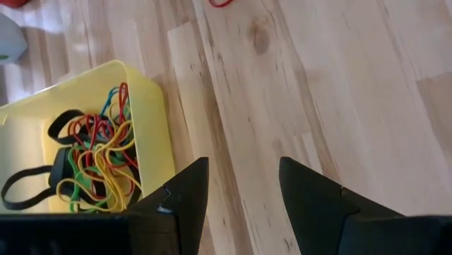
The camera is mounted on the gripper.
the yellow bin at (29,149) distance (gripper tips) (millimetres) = 398
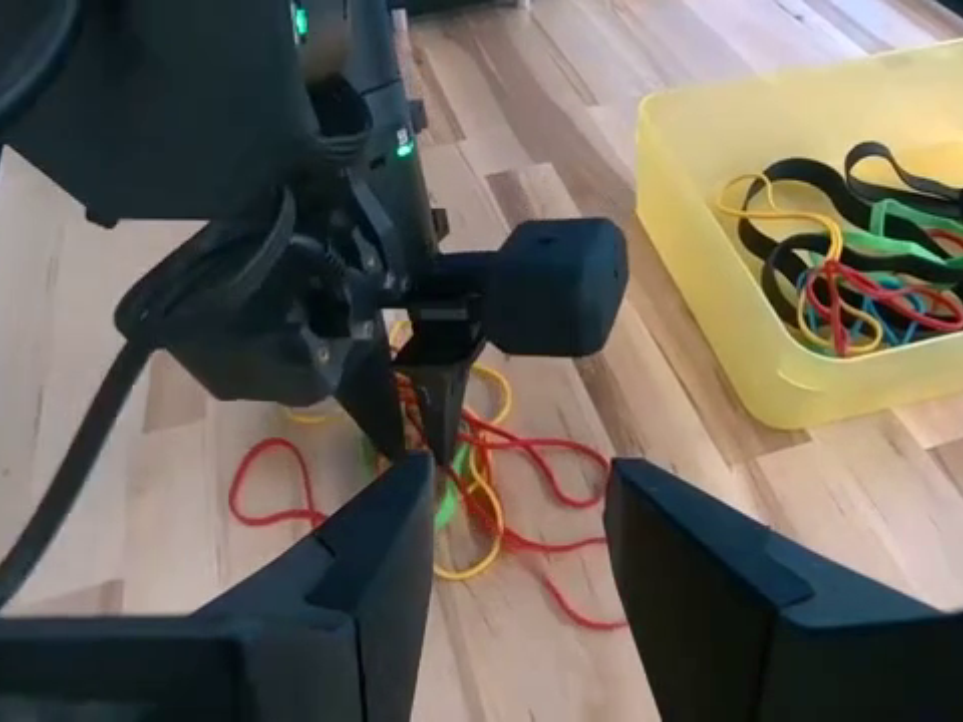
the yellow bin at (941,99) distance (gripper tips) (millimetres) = 432
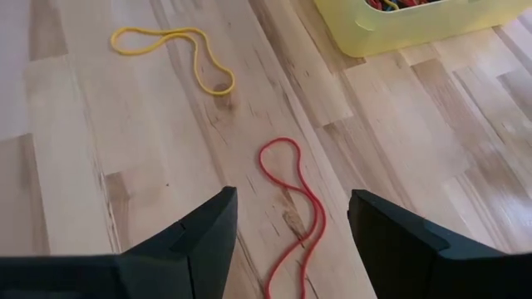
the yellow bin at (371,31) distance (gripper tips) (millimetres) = 190
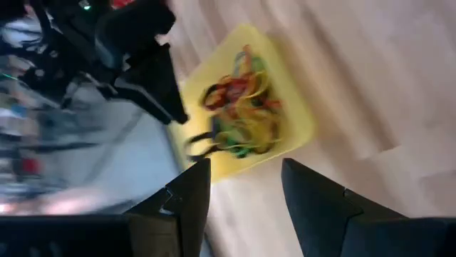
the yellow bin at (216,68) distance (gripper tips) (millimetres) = 316
